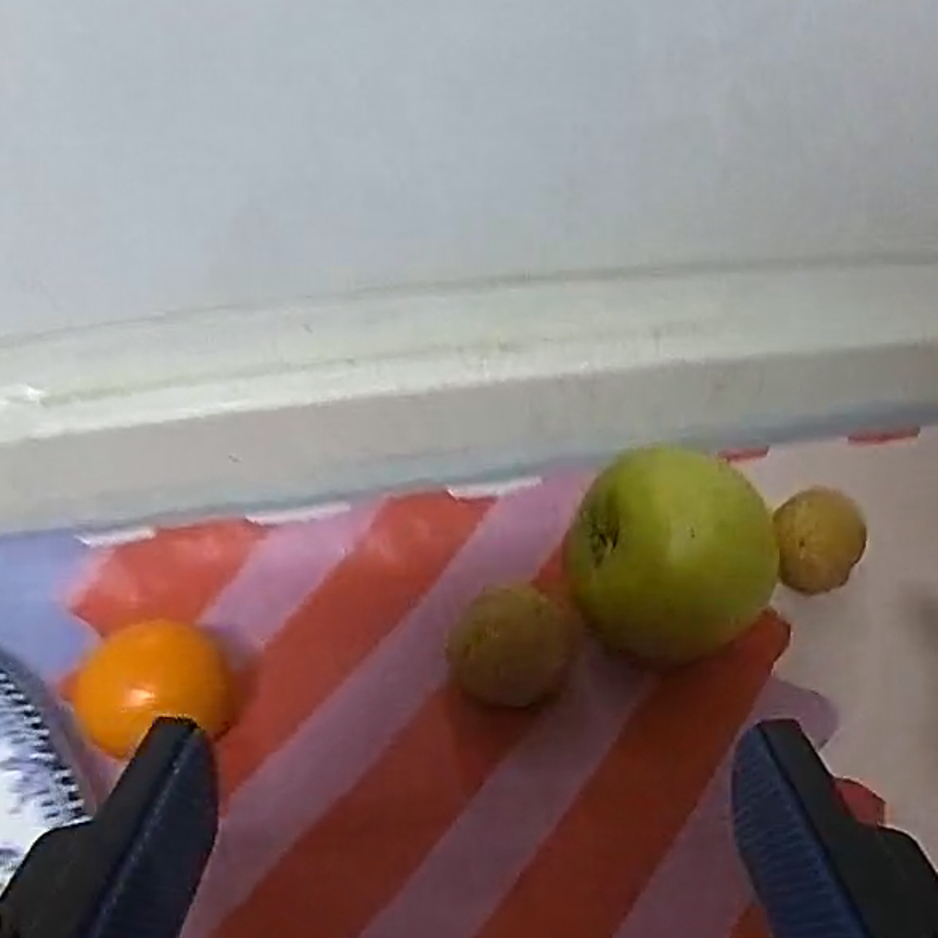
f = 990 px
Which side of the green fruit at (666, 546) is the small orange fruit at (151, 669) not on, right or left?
right
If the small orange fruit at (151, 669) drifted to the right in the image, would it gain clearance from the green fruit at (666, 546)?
no
